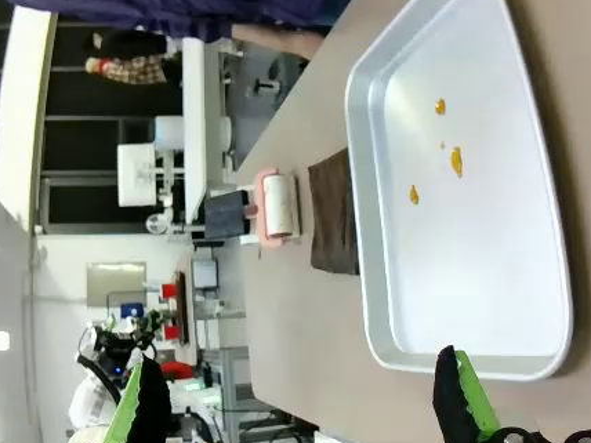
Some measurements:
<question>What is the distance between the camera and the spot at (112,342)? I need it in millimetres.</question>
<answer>roughly 1139 millimetres</answer>
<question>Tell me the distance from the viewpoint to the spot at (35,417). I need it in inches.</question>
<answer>roughly 197.8 inches</answer>
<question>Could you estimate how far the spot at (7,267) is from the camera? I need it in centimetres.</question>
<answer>roughly 465.4 centimetres</answer>
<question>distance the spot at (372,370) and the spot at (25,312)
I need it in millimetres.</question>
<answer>roughly 5731 millimetres</answer>
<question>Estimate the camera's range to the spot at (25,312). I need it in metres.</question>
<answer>roughly 5.262 metres</answer>
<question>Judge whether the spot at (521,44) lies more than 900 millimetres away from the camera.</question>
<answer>no</answer>
